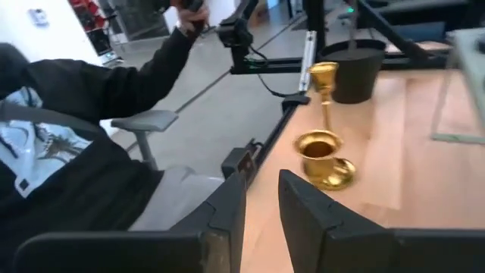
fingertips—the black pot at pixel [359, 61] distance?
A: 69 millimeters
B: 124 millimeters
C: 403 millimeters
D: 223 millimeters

C: 403 millimeters

